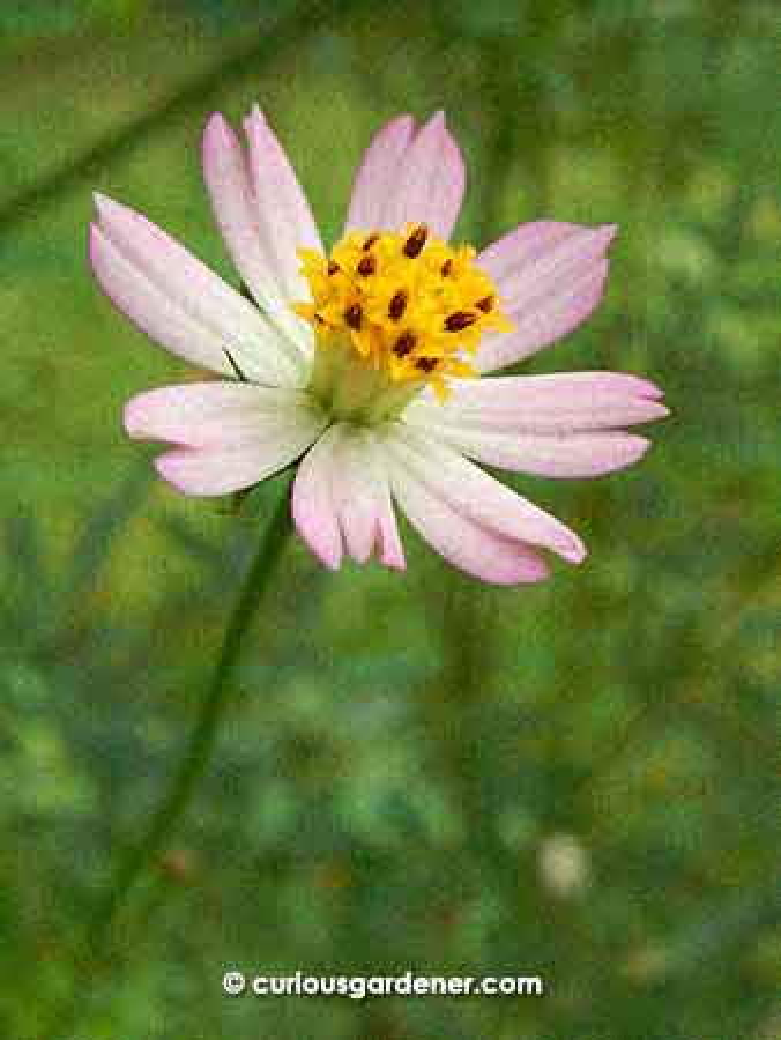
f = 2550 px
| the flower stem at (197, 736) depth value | 5.9 inches |
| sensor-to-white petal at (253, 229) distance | 6.2 inches |
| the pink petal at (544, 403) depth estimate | 6.2 inches |
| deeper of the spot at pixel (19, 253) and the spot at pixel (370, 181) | the spot at pixel (19, 253) |
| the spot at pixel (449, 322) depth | 6.1 inches |
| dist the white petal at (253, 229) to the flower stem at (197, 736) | 1.3 inches |
